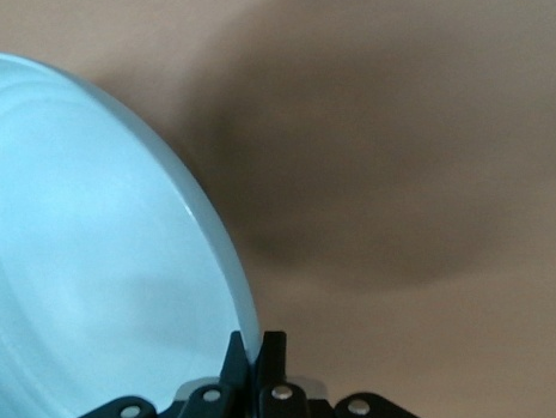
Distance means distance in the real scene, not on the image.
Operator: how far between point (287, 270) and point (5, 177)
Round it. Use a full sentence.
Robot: The Euclidean distance from point (287, 270) to point (5, 177) measures 19 cm.
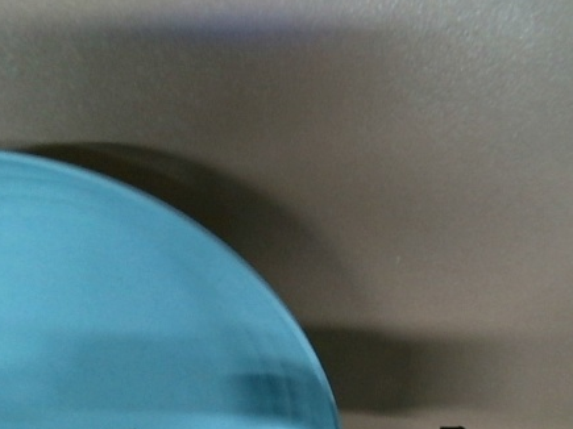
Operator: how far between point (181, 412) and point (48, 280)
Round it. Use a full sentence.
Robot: The Euclidean distance from point (181, 412) to point (48, 280) measures 6 cm.
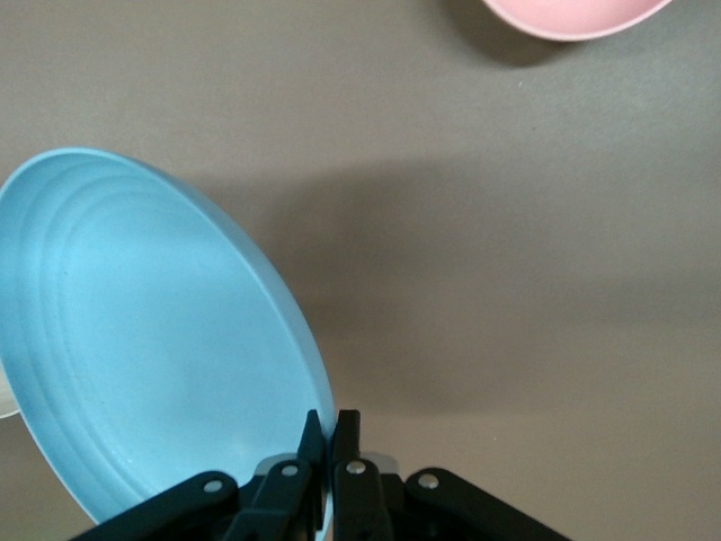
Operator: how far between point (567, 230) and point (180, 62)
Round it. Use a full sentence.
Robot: The Euclidean distance from point (567, 230) to point (180, 62) measures 30 cm.
